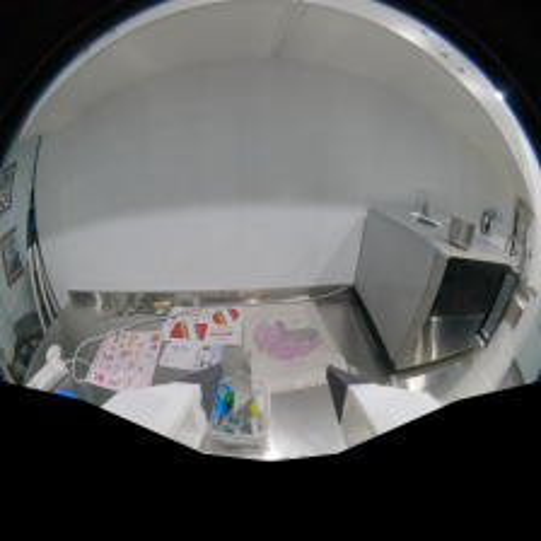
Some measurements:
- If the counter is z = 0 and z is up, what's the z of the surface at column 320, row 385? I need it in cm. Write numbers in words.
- zero centimetres
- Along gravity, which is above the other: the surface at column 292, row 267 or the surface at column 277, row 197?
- the surface at column 277, row 197
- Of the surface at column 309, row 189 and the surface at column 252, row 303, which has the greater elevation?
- the surface at column 309, row 189
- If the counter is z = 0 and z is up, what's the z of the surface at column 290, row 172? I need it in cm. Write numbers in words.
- thirty-eight centimetres
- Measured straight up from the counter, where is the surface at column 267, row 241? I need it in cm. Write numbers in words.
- eighteen centimetres
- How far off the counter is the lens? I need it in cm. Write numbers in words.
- thirty-eight centimetres
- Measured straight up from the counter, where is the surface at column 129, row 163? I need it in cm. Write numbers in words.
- forty-five centimetres
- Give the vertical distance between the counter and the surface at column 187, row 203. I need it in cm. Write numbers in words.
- thirty-one centimetres
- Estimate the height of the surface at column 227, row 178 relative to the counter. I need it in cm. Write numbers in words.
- thirty-seven centimetres
